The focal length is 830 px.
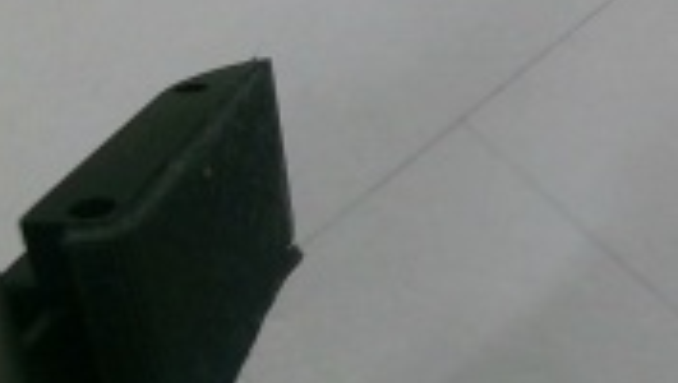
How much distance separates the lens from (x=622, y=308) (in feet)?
0.484

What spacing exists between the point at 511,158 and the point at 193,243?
0.094m

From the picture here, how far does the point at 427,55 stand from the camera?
7.33 inches

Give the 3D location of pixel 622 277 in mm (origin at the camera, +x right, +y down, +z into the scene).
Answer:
(53, 16, 150)

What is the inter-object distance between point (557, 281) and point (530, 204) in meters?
0.017

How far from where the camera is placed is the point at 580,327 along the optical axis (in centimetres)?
14.8

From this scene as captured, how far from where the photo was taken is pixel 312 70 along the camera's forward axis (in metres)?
0.191

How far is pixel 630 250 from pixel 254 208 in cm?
8.1

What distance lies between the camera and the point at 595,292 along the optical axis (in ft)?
0.493

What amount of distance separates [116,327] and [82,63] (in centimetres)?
13.8

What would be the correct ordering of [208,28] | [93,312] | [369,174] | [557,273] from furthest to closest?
[208,28] > [369,174] > [557,273] > [93,312]

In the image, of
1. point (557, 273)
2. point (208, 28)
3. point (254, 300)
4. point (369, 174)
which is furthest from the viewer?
point (208, 28)

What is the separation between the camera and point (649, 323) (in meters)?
0.145

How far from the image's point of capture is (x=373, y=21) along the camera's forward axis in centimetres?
19.4

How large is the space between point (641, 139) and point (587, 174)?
0.046ft

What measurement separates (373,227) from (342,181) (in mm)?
13

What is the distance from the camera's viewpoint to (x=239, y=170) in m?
0.101

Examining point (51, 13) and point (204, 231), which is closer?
point (204, 231)

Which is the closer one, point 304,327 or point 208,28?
point 304,327

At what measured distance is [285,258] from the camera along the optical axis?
11.8cm

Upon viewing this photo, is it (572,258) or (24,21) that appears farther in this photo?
(24,21)

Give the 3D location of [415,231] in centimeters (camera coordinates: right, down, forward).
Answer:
(1.6, 0.8, 16.5)

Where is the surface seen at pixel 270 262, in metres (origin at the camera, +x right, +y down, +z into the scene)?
(-0.008, 0.009, 0.111)
